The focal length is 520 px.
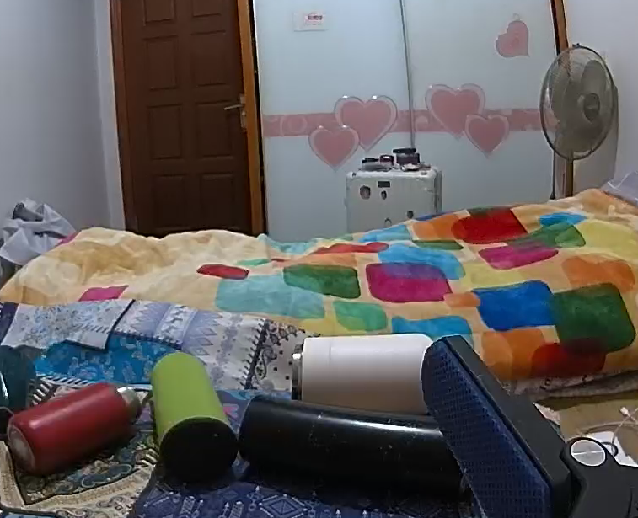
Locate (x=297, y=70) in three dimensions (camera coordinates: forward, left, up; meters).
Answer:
(2.265, 0.081, 0.851)

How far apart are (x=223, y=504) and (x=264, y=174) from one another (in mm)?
2108

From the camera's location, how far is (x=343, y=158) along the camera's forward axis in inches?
92.86

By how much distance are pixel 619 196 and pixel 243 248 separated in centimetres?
106.3

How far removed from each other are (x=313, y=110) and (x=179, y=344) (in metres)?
1.755

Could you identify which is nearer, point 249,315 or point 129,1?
point 249,315

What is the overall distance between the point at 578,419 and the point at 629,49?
154.8 centimetres

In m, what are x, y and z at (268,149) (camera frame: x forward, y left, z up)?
(2.363, 0.228, 0.503)

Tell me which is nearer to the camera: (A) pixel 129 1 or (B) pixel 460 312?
(B) pixel 460 312

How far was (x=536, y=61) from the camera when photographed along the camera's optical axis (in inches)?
86.51

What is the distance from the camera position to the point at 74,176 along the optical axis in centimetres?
253.3

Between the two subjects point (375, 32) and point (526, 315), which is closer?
point (526, 315)

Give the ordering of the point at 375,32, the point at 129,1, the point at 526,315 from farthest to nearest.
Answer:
1. the point at 129,1
2. the point at 375,32
3. the point at 526,315

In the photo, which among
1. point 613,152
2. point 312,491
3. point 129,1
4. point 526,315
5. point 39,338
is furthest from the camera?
point 129,1

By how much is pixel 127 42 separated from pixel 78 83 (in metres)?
0.445

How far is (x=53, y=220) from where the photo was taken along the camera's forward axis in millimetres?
1921

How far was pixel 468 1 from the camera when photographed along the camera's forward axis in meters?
2.141

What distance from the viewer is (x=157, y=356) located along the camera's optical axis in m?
0.745

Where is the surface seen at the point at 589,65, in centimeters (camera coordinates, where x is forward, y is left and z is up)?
(171.3, -107.9, 68.2)

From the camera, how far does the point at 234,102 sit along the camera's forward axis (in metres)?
2.850

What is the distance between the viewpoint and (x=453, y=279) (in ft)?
3.331

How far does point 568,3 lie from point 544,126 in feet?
2.703

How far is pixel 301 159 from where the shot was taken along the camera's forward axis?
2.370 meters
